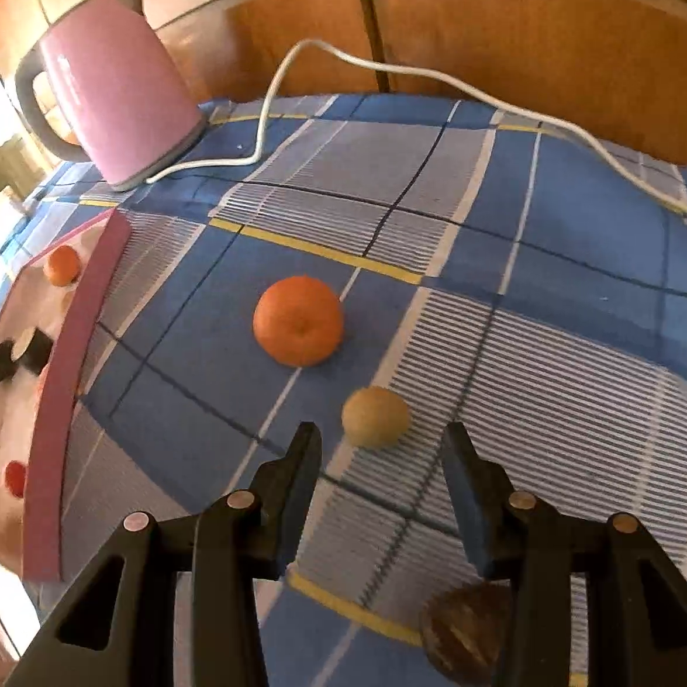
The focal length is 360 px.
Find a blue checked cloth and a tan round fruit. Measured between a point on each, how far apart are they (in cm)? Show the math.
Blue checked cloth: at (563, 366), depth ≈ 15.3 cm
Tan round fruit: at (375, 417), depth ≈ 13.5 cm
Difference across the image ≈ 8.9 cm
Depth difference = 15.3 − 13.5 = 1.8 cm
Total distance = √(difference across the image² + depth difference²) = √(8.9² + 1.8²) = 9.1 cm
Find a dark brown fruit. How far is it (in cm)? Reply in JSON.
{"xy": [467, 629], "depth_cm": 8.7}
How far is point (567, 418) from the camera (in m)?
0.14
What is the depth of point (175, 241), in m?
0.23
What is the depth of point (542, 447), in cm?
13.7
